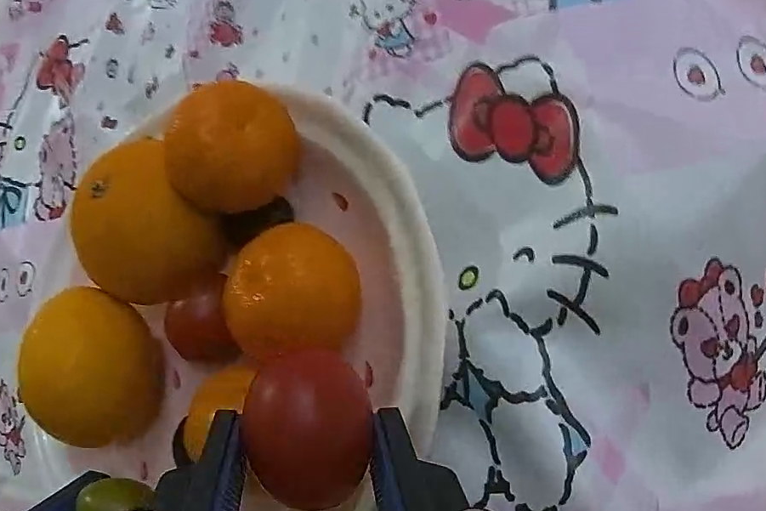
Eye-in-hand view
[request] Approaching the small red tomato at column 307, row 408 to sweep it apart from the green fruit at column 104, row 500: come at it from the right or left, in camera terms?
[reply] Left
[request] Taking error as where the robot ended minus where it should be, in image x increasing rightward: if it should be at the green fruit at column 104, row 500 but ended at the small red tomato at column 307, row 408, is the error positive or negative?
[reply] Positive
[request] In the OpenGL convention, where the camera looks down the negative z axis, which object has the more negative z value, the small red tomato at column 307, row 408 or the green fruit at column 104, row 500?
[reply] The green fruit
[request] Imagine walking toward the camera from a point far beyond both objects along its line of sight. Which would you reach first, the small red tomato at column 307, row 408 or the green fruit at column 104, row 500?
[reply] The green fruit
